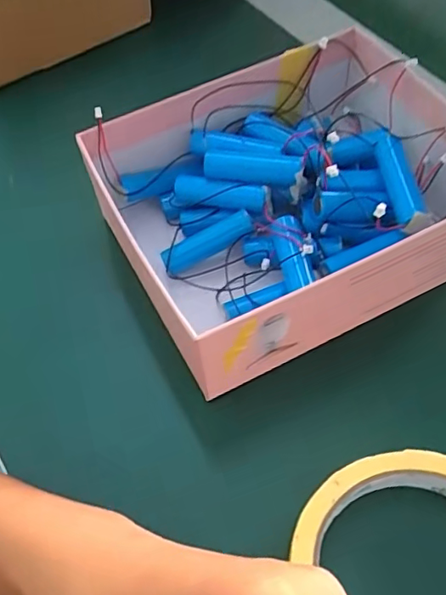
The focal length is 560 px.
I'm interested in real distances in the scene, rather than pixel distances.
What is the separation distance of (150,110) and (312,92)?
9.5cm

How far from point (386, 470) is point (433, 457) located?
0.02m

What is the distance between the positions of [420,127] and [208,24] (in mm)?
230

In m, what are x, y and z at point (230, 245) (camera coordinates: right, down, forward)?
(0.004, -0.026, 0.293)

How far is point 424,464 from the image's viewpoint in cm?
21.7

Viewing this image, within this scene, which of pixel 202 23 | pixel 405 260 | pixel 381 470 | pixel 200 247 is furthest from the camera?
pixel 202 23

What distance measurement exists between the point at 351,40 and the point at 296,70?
0.03 metres

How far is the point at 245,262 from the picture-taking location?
0.29 meters

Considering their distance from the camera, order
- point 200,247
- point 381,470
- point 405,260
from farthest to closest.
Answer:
point 200,247 → point 405,260 → point 381,470

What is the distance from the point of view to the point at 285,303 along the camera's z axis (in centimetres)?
22.1

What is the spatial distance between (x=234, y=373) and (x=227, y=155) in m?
0.12

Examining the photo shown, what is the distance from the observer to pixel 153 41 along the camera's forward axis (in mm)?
440

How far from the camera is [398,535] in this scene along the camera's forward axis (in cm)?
23.1

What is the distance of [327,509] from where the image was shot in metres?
0.21

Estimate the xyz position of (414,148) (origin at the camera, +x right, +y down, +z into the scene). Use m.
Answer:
(0.095, -0.073, 0.286)

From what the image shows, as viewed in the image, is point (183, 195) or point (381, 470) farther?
point (183, 195)

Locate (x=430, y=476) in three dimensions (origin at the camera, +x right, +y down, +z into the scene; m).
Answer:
(0.083, 0.072, 0.218)

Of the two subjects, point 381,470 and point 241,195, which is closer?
point 381,470

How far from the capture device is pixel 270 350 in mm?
247

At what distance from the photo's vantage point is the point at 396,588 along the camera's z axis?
22.9cm

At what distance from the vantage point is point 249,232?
0.29 meters

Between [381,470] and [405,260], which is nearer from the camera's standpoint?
[381,470]
